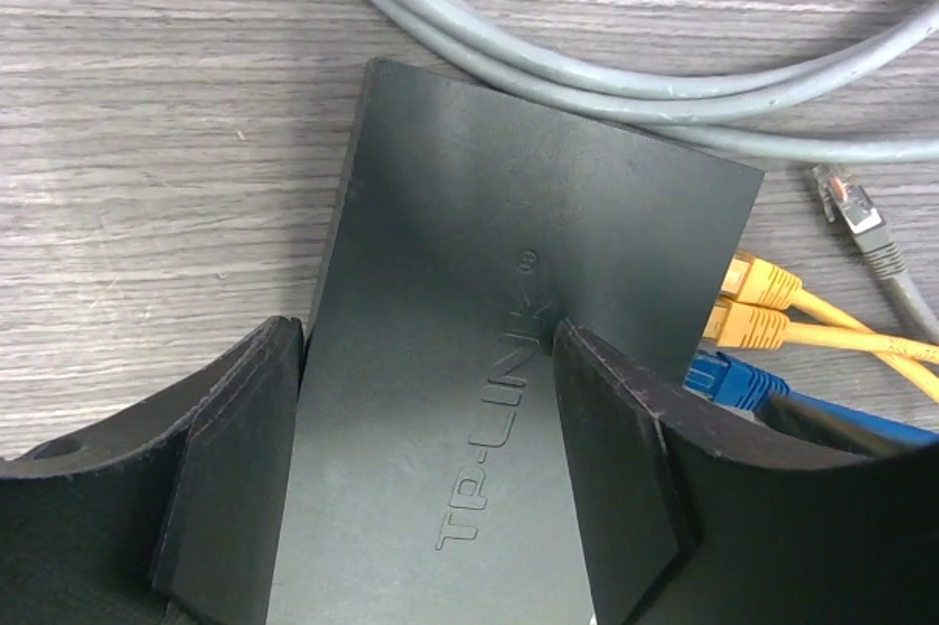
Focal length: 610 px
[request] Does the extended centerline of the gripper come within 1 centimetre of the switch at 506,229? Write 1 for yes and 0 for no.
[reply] 0
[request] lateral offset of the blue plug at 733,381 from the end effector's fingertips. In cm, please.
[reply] 8.5 centimetres right.
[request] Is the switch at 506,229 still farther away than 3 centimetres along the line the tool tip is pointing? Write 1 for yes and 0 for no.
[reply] 0
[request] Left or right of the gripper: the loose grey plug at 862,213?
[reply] Right.
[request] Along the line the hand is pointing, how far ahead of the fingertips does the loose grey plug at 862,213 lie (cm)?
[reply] About 3.8 centimetres.
